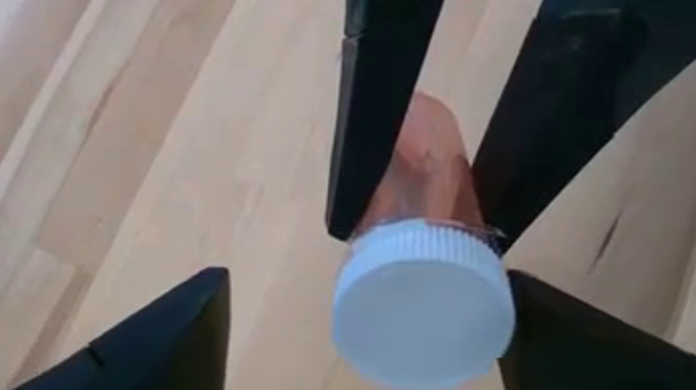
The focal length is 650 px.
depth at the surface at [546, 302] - 9.2cm.
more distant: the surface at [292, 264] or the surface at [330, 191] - The surface at [292, 264].
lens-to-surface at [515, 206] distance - 11.6cm.
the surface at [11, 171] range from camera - 38.0cm.
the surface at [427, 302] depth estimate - 9.4cm.
